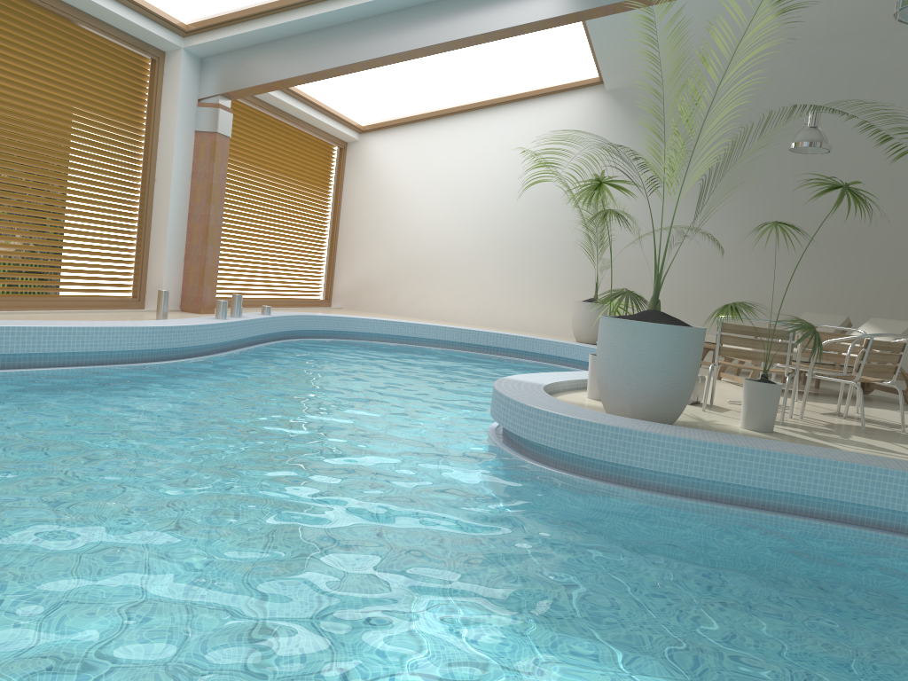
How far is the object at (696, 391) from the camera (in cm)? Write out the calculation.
Edge pixels: (702, 375), (694, 403)
Physical span ≈ 23.7 cm
Span in the image = √((702 - 694)² + (403 - 375)²) = 29 px
Focal length ≈ 790 px
Distance from the camera = focal length × physical span / span in the image = 790 × 23.7 / 29 = 645.6 cm
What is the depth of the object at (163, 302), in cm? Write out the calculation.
Edge pixels: (163, 289), (161, 319)
Physical span ≈ 30.8 cm
Span in the image = √((163 - 161)² + (319 - 289)²) = 30 px
Distance from the camera = focal length × physical span / span in the image = 790 × 30.8 / 30 = 811.1 cm
